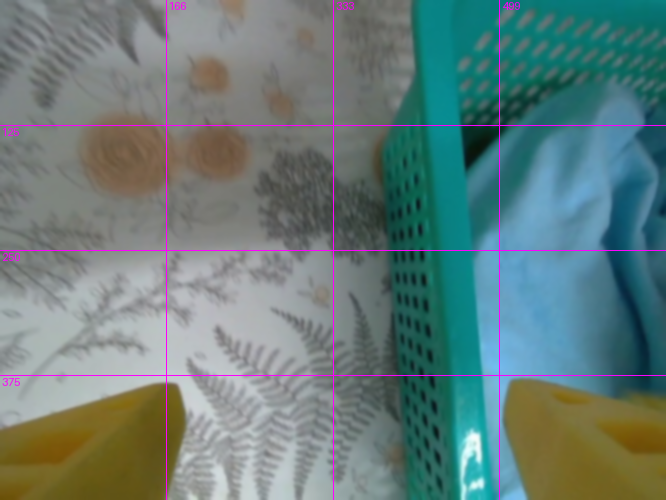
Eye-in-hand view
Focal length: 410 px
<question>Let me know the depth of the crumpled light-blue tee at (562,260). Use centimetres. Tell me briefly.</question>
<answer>The crumpled light-blue tee at (562,260) sits about 16.4 cm away.</answer>
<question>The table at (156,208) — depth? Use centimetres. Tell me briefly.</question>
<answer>I'd say 19.2 cm.</answer>
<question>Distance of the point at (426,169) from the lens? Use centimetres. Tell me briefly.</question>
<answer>It's about 12.7 cm away.</answer>
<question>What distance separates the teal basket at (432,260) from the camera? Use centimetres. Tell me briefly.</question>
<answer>The teal basket at (432,260) sits about 12.7 cm away.</answer>
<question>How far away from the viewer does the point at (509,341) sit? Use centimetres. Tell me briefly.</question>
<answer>About 15.9 cm.</answer>
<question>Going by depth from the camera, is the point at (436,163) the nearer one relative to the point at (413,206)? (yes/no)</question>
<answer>yes</answer>
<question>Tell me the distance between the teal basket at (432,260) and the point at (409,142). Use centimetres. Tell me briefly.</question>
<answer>Around 7.1 cm.</answer>
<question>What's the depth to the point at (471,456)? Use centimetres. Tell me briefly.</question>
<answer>About 11.8 cm.</answer>
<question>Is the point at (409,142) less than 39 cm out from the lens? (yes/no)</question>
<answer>yes</answer>
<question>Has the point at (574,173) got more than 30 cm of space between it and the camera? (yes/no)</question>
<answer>no</answer>
